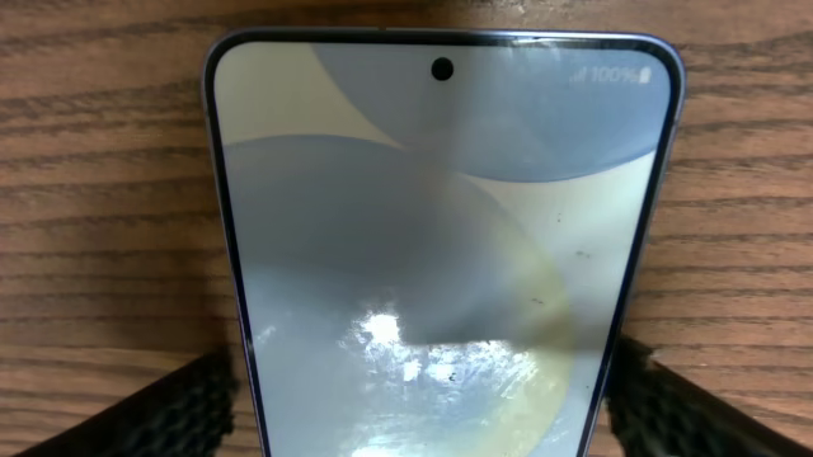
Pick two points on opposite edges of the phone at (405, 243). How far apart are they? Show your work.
Actual size ≈ 7.9 cm
Endpoints: (228, 243), (643, 243)
Apparent size = 643 - 228 = 415 px
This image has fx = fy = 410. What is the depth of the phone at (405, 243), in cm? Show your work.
Distance = focal length · actual size / apparent size = 410 · 7.9 / 415 = 7.8 cm
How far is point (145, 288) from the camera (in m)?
0.089
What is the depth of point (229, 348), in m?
0.095
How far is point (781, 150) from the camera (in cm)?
7.7
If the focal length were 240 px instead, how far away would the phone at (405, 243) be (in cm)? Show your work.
Distance = focal length · actual size / apparent size = 240 · 7.9 / 415 = 4.6 cm
